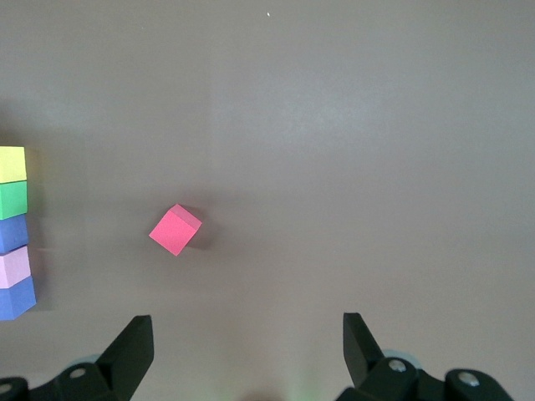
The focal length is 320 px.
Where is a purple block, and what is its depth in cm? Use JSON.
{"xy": [13, 231], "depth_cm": 57.7}
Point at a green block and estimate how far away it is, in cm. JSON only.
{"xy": [13, 192], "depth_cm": 56.6}
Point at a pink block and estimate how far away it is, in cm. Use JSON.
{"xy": [177, 227], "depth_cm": 55.7}
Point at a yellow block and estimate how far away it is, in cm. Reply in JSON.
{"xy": [12, 154], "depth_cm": 55.5}
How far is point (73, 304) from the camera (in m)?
0.637
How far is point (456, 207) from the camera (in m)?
0.632
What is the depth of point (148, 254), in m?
0.625
